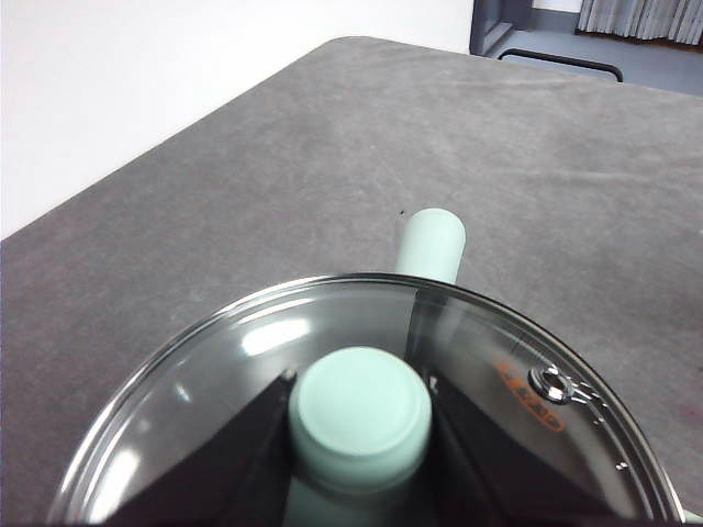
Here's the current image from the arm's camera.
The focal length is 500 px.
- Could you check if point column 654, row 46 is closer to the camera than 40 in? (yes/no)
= No
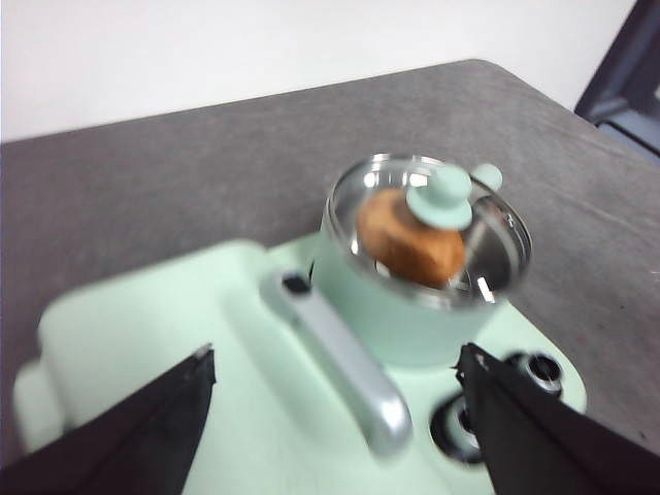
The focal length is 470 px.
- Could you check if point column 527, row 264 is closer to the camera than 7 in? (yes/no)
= No
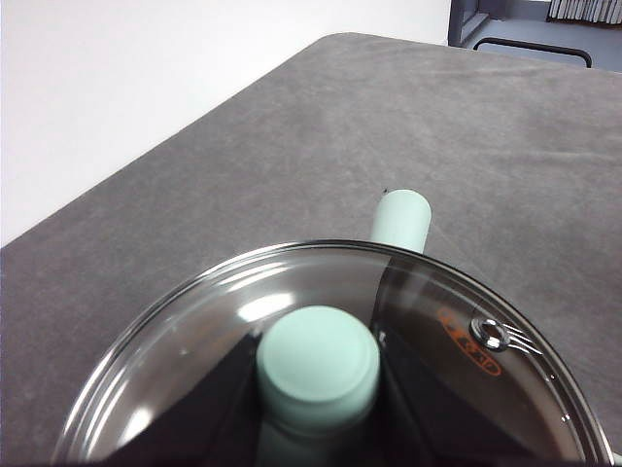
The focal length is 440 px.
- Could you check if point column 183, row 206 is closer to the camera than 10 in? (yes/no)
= No
